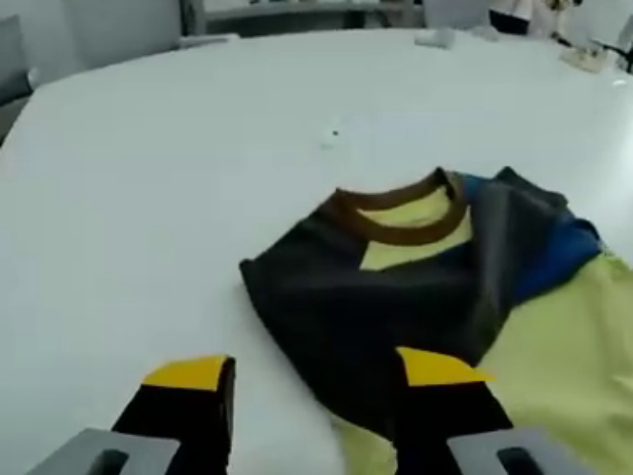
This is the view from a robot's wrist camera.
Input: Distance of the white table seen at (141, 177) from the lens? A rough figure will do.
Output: about 354 millimeters
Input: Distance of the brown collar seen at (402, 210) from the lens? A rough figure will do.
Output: about 315 millimeters
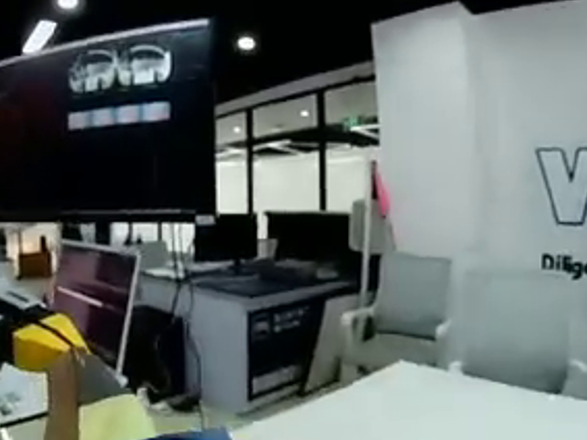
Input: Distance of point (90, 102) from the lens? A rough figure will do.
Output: about 720 millimeters
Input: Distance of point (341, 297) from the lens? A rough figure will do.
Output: about 2651 millimeters
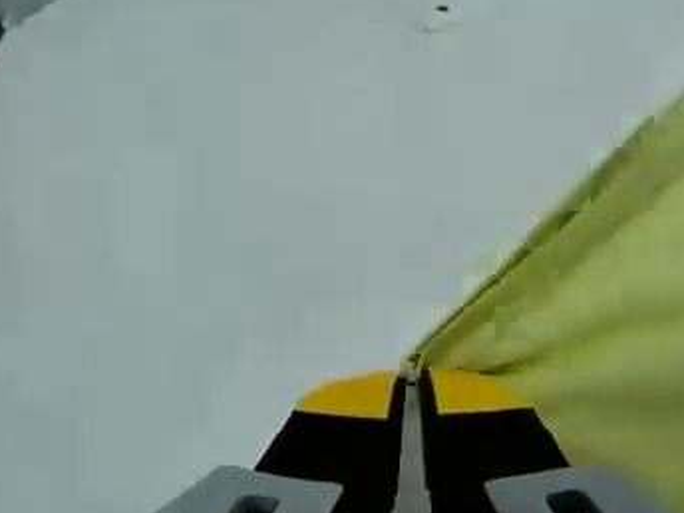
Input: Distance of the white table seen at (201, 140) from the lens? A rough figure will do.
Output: about 235 millimeters
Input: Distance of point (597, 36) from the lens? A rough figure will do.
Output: about 240 millimeters
